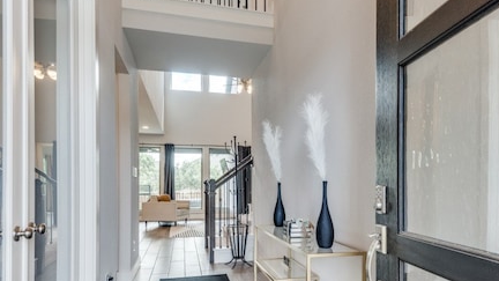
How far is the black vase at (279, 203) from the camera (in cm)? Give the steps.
Endpoints: (279, 182), (279, 227)
True span ≈ 37.5 cm
Span in pixels = 227 - 182 = 45 px
Focal length ≈ 340 px
Depth = focal length × true span / span in pixels = 340 × 37.5 / 45 = 283.3 cm
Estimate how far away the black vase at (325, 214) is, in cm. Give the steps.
Endpoints: (325, 180), (324, 249)
True span ≈ 39.5 cm
Span in pixels = √((325 - 324)² + (249 - 180)²) = 69 px
Depth = focal length × true span / span in pixels = 340 × 39.5 / 69 = 194.6 cm
